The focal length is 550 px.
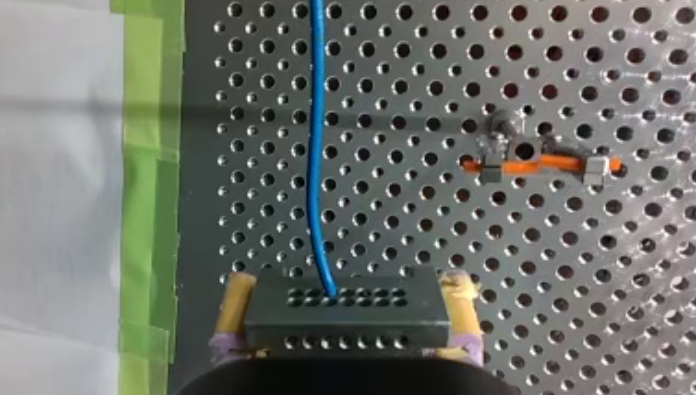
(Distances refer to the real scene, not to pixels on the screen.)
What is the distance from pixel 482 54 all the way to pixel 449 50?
18 mm

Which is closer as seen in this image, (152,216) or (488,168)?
(488,168)

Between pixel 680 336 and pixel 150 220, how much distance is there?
1.083 ft

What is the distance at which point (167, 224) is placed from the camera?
369 mm

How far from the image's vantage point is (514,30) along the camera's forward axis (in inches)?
11.86

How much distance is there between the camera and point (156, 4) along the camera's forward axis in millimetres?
341

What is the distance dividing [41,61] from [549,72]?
31.6cm

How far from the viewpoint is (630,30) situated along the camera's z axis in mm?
290

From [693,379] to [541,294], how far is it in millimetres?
96

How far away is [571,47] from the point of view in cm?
29.7

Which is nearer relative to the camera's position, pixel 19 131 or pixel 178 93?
pixel 178 93

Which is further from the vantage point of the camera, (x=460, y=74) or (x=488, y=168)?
(x=460, y=74)

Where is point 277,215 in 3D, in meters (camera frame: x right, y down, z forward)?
(-0.044, 0.011, 0.350)

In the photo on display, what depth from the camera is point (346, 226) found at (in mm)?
342

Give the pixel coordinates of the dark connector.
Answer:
(346, 312)

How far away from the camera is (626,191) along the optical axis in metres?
0.305

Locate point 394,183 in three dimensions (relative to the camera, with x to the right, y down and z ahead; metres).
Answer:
(0.027, -0.008, 0.331)

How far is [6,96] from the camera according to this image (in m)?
0.380
